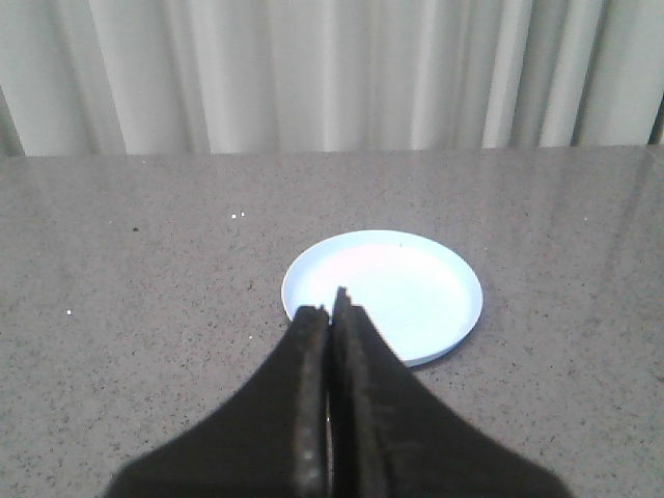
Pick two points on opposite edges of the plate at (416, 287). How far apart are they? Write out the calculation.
True size ~ 18.1 cm
Opposite edges: (300, 255), (473, 324)
Apparent size = sqrt((473 - 300)**2 + (324 - 255)**2) = 186 px
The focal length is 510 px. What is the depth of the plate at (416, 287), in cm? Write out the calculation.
Distance from the camera = focal length * true size / apparent size = 510 * 18.1 / 186 = 49.6 cm
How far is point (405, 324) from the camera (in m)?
0.458
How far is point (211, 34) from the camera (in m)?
0.669
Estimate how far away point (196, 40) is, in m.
0.687
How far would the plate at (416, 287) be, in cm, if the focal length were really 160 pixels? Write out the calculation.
Distance from the camera = focal length * true size / apparent size = 160 * 18.1 / 186 = 15.6 cm
